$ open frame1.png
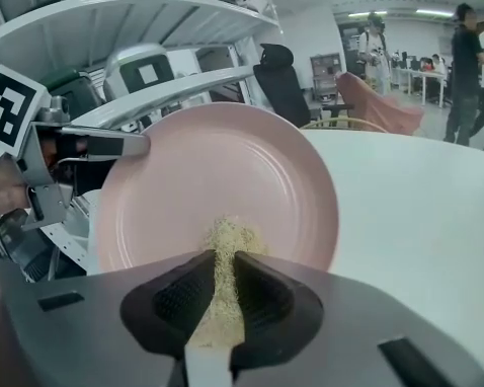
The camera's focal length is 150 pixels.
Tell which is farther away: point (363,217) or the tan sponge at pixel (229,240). Point (363,217).
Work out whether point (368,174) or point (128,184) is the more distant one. Point (368,174).
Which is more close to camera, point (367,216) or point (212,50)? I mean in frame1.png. Point (367,216).
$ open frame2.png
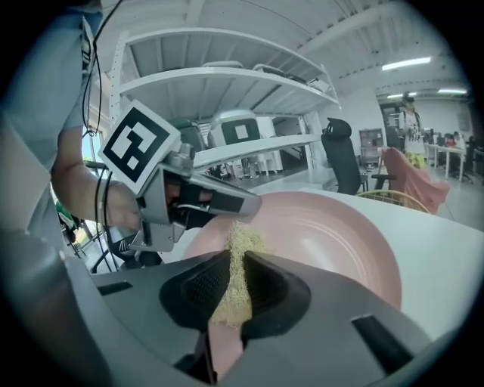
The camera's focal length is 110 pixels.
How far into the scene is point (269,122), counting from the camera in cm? About 321.4cm.
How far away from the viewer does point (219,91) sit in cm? About 56.4cm.
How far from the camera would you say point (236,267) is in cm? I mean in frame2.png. About 10.5cm.
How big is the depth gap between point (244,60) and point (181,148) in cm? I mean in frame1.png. About 116.6cm.
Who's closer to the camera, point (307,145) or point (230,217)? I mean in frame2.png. Point (230,217).
